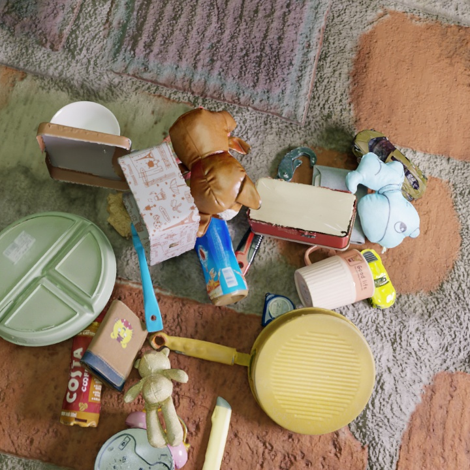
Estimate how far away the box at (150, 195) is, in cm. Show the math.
Edge pixels: (43, 122), (188, 251)
Real size ≈ 29.2 cm
Size in the image = √((188 − 43)² + (251 − 122)²) = 194 px
Focal length ≈ 600 px
Depth = focal length × real size / size in the image = 600 × 29.2 / 194 = 90.3 cm
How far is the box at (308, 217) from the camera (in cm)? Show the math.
Edge pixels: (248, 211), (352, 230)
Real size ≈ 17.3 cm
Size in the image = √((352 − 248)² + (230 − 211)²) = 106 px
Depth = focal length × real size / size in the image = 600 × 17.3 / 106 = 97.9 cm
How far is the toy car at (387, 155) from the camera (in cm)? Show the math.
Edge pixels: (355, 135), (425, 190)
Real size ≈ 15.6 cm
Size in the image = √((425 − 355)² + (190 − 135)²) = 89 px
Depth = focal length × real size / size in the image = 600 × 15.6 / 89 = 105.2 cm
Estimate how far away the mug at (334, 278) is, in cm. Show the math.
Edge pixels: (294, 278), (373, 278)
Real size ≈ 13.1 cm
Size in the image = 373 − 294 = 79 px
Depth = focal length × real size / size in the image = 600 × 13.1 / 79 = 99.5 cm
